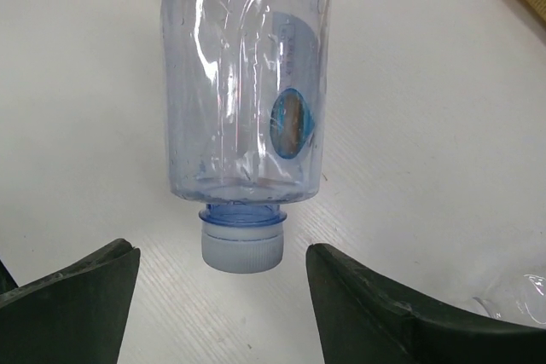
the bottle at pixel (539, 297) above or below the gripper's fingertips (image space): below
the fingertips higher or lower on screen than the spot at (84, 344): higher
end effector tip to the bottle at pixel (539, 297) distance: 24.8 cm
